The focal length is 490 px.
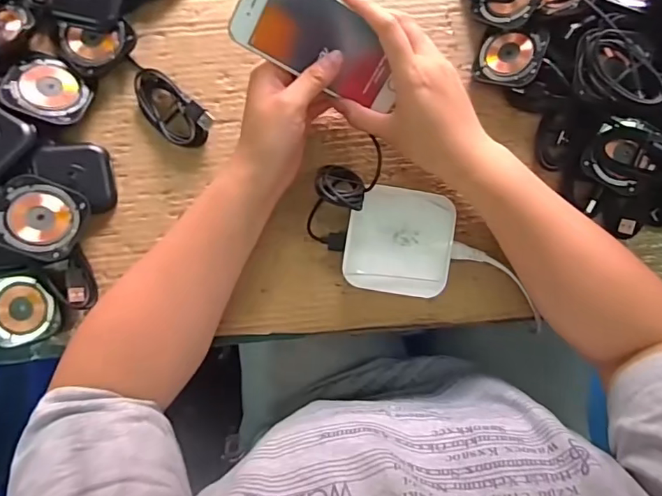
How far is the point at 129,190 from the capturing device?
0.46 m

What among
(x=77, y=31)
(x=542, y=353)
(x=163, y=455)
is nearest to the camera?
(x=163, y=455)

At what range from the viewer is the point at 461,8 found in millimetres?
443

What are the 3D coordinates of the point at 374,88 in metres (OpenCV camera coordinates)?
(0.037, -0.130, 0.401)

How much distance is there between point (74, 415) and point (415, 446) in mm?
241

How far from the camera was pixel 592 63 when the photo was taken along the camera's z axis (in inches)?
14.58

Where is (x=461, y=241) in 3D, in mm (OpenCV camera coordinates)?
(119, -6, 434)

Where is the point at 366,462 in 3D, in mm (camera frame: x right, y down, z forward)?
(25, 141, 325)

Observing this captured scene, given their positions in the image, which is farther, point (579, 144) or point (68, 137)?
point (68, 137)

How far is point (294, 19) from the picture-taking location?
0.37m

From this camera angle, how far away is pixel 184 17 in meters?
0.47

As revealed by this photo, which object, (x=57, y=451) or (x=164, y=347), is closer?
(x=57, y=451)

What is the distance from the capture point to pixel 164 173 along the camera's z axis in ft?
1.53

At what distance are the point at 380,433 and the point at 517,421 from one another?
10.5 cm

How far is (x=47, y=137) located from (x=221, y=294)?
7.78 inches

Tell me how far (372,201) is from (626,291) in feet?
0.71

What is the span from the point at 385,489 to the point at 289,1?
1.111 feet

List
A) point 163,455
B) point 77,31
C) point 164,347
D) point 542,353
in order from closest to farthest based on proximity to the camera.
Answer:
1. point 163,455
2. point 164,347
3. point 77,31
4. point 542,353

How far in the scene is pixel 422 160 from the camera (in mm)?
397

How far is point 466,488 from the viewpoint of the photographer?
309 mm

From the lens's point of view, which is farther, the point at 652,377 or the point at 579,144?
the point at 579,144

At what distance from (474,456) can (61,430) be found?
0.929 ft

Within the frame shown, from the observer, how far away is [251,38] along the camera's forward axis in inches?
14.70
